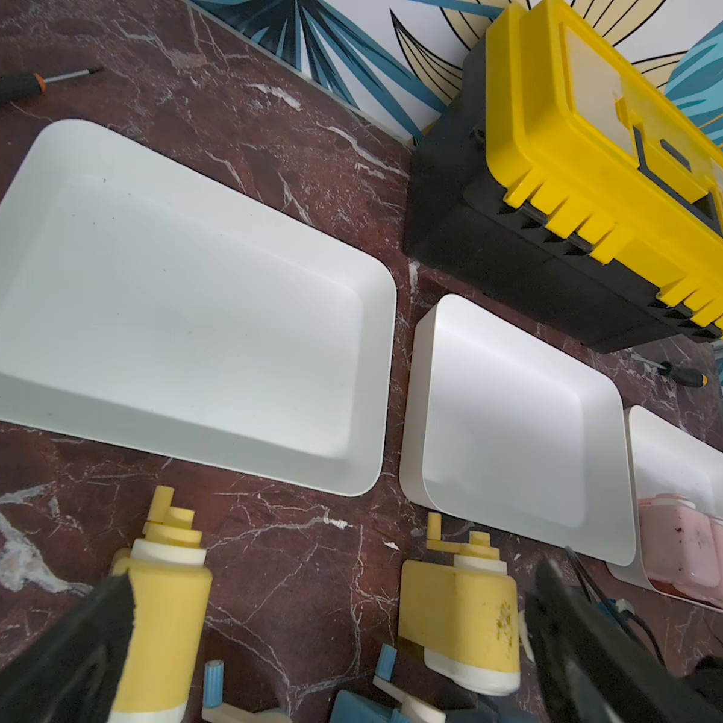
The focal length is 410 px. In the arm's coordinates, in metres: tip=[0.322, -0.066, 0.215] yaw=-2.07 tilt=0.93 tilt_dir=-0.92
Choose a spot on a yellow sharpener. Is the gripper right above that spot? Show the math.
Yellow sharpener: pixel (164, 625)
Going straight down, the gripper lands at: (203, 553)
Error right in the picture: about -0.016 m
Error up in the picture: about -0.026 m
Picture right, in the arm's axes = (cos(yaw), sin(yaw)) = (cos(-2.07), sin(-2.07)) = (-0.479, -0.878)
Picture up, in the arm's axes = (-sin(yaw), cos(yaw)) = (0.878, -0.479)
Move = error right * picture right + error up * picture up = -0.016 * (-0.479, -0.878) + (-0.026) * (0.878, -0.479) = (-0.015, 0.027) m
Goal = tip + move = (0.322, -0.066) + (-0.015, 0.027) = (0.307, -0.039) m
Distance to move = sqrt((-0.015)^2 + 0.027^2) = 0.031 m
Lined up (within 0.02 m)? 0.031 >= 0.02, so no
